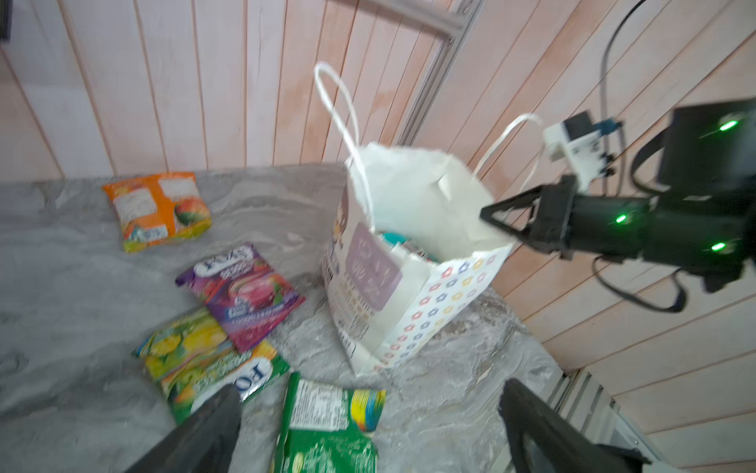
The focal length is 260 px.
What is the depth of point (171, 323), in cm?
36.7
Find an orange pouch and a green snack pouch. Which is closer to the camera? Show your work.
Orange pouch: at (161, 209), depth ≈ 42.3 cm
Green snack pouch: at (329, 422), depth ≈ 33.3 cm
Depths: 33.3 < 42.3
Closer to the camera: green snack pouch
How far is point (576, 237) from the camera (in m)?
0.260
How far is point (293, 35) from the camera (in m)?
0.483
